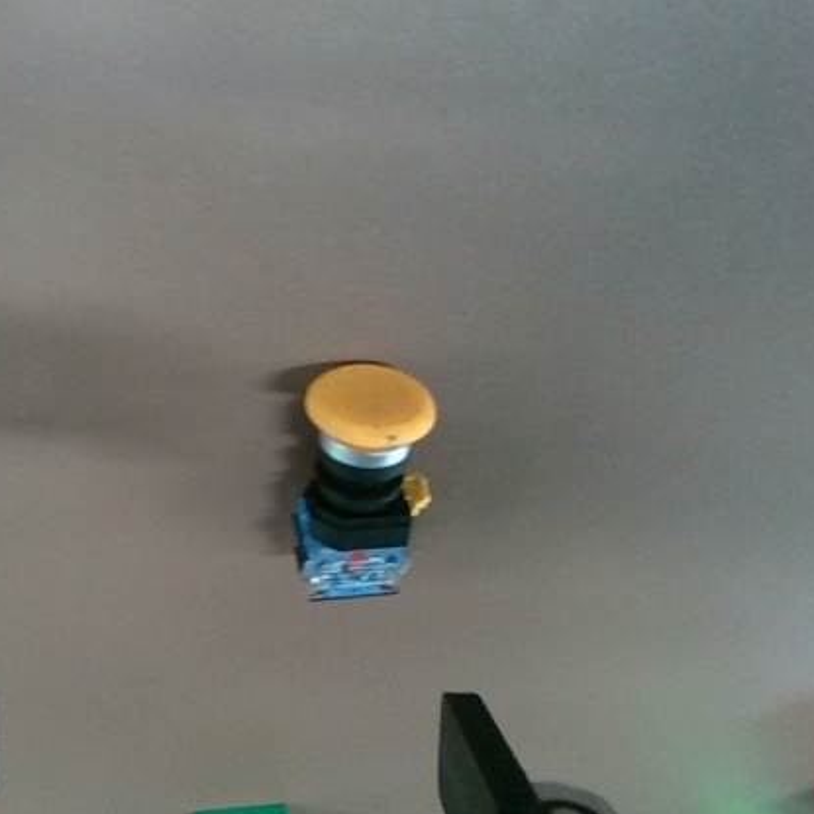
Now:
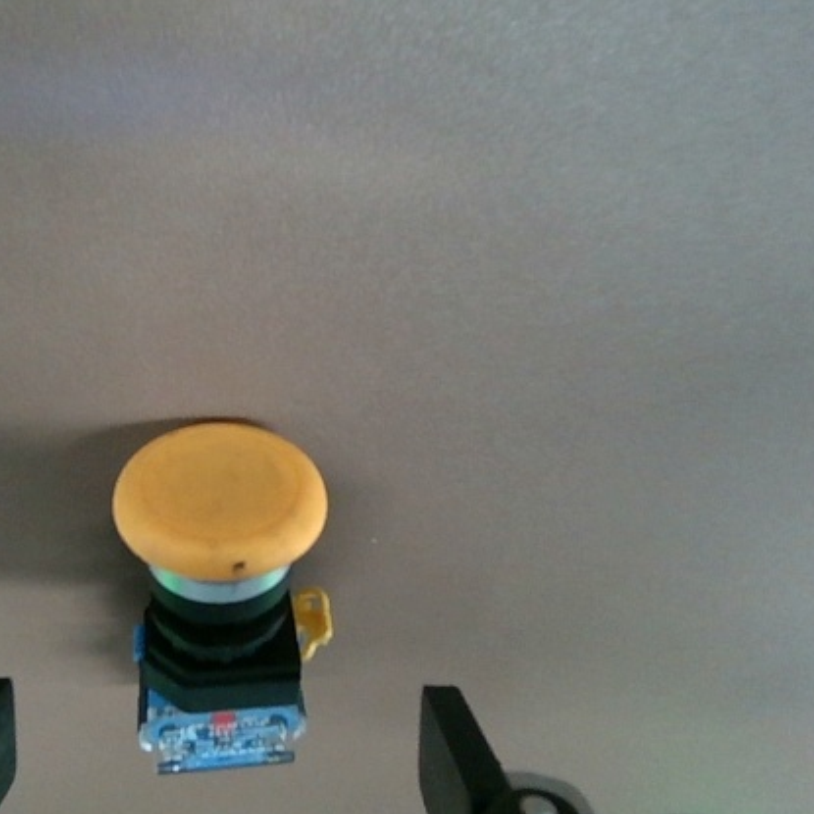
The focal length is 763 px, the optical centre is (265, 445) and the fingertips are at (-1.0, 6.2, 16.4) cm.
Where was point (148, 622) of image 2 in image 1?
[313, 486]
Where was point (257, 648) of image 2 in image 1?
[386, 504]
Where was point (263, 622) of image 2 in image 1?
[391, 486]
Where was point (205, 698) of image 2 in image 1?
[351, 538]
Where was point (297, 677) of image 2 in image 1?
[408, 527]
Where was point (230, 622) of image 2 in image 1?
[371, 484]
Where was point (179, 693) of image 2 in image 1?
[334, 535]
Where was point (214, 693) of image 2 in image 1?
[358, 535]
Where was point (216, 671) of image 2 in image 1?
[360, 519]
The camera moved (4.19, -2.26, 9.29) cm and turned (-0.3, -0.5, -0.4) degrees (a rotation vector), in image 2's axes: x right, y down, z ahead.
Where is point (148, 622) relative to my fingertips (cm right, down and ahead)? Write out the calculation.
In image 1: (313, 486)
Lens distortion: small
Without the rotation = (313, 486) rotated by (0.3, 0.5, 0.4) degrees = (319, 482)
Shift in x = 319 − 148 = 171 px
Pixels from centre = 319 − 265 = 54 px
Depth = (focal length × move right − pixels from centre × move ahead) / shift = (763 × 4.19 − 54 × 9.29) / 171 = (3196.97 − 501.66) / 171 = 2695.31 / 171 = 15.8 cm
Right of the camera = (x − centre x) × depth / focal length = (148 − 265) × 15.8 / 763 = -2.4 cm
Down from the camera = (y − centre y) × depth / focal length = (622 − 445) × 15.8 / 763 = 3.7 cm
From the fingertips = (right, down, depth) − fingertips = (-2.4, 3.7, 15.8) − (-1.0, 6.2, 16.4) = (-1.4, -2.5, -0.6) cm
Would closing now pinch that exact spot? no
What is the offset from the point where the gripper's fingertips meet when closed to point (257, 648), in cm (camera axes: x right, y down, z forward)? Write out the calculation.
In image 1: (386, 504)
Lens distortion: small
Without the rotation = (386, 504) rotated by (0.3, 0.5, 0.4) degrees = (392, 501)
Shift in y = 501 − 648 = -147 px
Pixels from centre = 501 − 445 = 56 px
Depth = (focal length × move down − pixels from centre × move ahead) / shift = (763 × (-2.26) − 56 × 9.29) / (-147) = (-1724.38 − 520.24) / (-147) = -2244.62 / (-147) = 15.3 cm
Right of the camera = (x − centre x) × depth / focal length = (257 − 265) × 15.3 / 763 = -0.2 cm
Down from the camera = (y − centre y) × depth / focal length = (648 − 445) × 15.3 / 763 = 4.1 cm
From the fingertips = (right, down, depth) − fingertips = (-0.2, 4.1, 15.3) − (-1.0, 6.2, 16.4) = (0.8, -2.1, -1.1) cm
Would closing now pinch that exact spot? no
